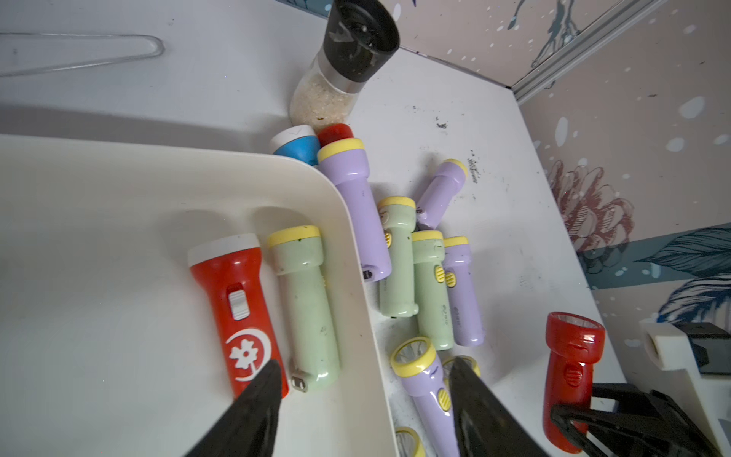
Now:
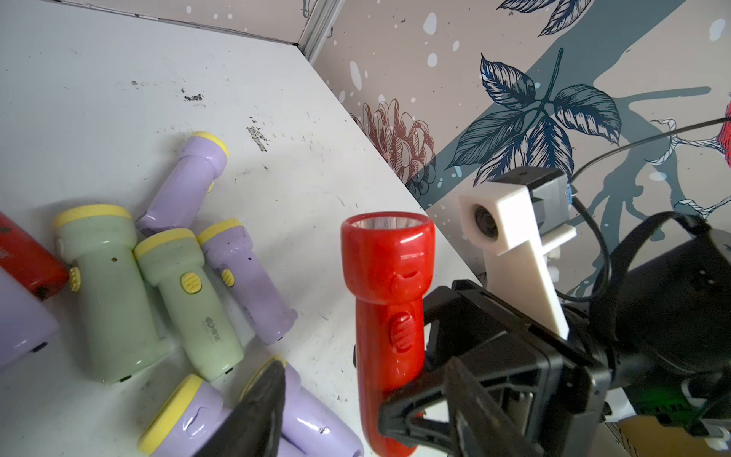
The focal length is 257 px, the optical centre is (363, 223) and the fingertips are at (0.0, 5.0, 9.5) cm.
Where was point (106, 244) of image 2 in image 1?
[405, 225]
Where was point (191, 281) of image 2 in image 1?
[441, 273]
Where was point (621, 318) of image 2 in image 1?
out of view
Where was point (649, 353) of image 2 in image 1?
out of view
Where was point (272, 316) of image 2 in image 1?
[474, 326]
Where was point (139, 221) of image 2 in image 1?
[417, 216]
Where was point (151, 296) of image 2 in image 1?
[413, 270]
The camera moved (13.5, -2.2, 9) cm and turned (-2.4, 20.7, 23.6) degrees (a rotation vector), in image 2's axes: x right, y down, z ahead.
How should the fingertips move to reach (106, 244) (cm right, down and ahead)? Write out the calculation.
Same point in image 1: (405, 225)
Lens distortion: small
With the camera's turn undone = (405, 225) rotated by (2.4, -20.7, -23.6) degrees = (309, 216)
Disparity in x = 309 − 106 = 203 px
Pixels from centre = 309 − 363 = -54 px
Depth = (focal length × move right − pixels from centre × move ahead) ÷ disparity = (257 × 13.5 − (-54) × 9) ÷ 203 = (3469.5 − (-486)) ÷ 203 = 3955.5 ÷ 203 = 19.5 cm
Right of the camera = (x − centre x) × depth ÷ focal length = (106 − 363) × 19.5 ÷ 257 = -19.5 cm
Down from the camera = (y − centre y) × depth ÷ focal length = (244 − 223) × 19.5 ÷ 257 = 1.6 cm
From the fingertips = (right, down, depth) − fingertips = (-19.5, 1.6, 19.5) − (0.0, 5.0, 9.5) = (-19.5, -3.4, 10.0) cm
Would closing now pinch that exact spot? no
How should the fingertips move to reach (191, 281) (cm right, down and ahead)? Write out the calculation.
Same point in image 1: (441, 273)
Lens distortion: small
With the camera's turn undone = (441, 273) rotated by (2.4, -20.7, -23.6) degrees = (359, 245)
Disparity in x = 359 − 191 = 168 px
Pixels from centre = 359 − 363 = -4 px
Depth = (focal length × move right − pixels from centre × move ahead) ÷ disparity = (257 × 13.5 − (-4) × 9) ÷ 168 = (3469.5 − (-36)) ÷ 168 = 3505.5 ÷ 168 = 20.9 cm
Right of the camera ≈ -14.0 cm
Down from the camera ≈ 4.4 cm
From the fingertips = (right, down, depth) − fingertips = (-14.0, 4.4, 20.9) − (0.0, 5.0, 9.5) = (-14.0, -0.6, 11.4) cm
Would closing now pinch that exact spot? no
